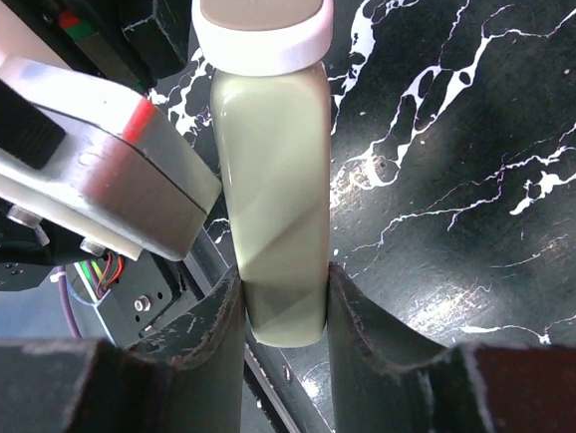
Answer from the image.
- How much farther off is the spot at column 454, row 70 than the spot at column 14, row 69? (Unit: centimetres)
= 12.7
- How far does the camera sit from the spot at column 161, row 423? (Unit: centimetres)
= 3.2
- Along the camera's viewing axis, how much farther is the spot at column 562, row 304 than the spot at column 261, row 223? (Unit: centimetres)
= 8.0
- distance camera the spot at column 572, row 256
(Unit: centimetres)
= 18.3
- From this vantage point, how far off is the spot at column 529, row 68? (Unit: centimetres)
= 18.5
- If you measured straight from the spot at column 14, row 69 to the spot at column 529, row 68 with a ruler, what would you get? (Unit: centimetres)
= 20.6
- How far does the spot at column 161, row 423 sit from the spot at column 261, row 223? (Unit: centimetres)
= 7.7
